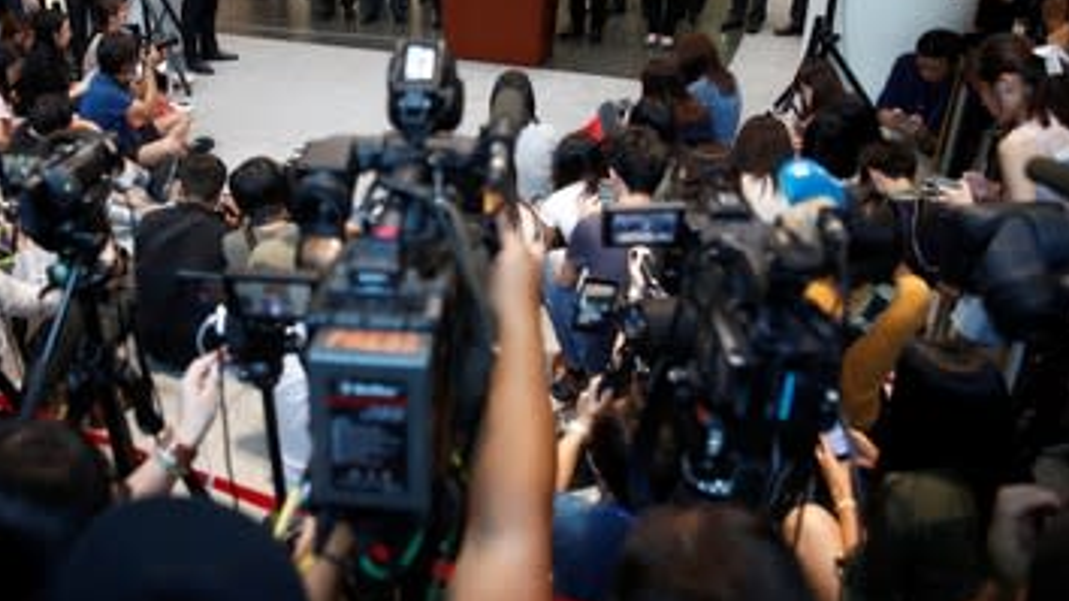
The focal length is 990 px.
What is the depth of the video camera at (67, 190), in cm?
215.4
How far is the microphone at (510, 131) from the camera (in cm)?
143.8
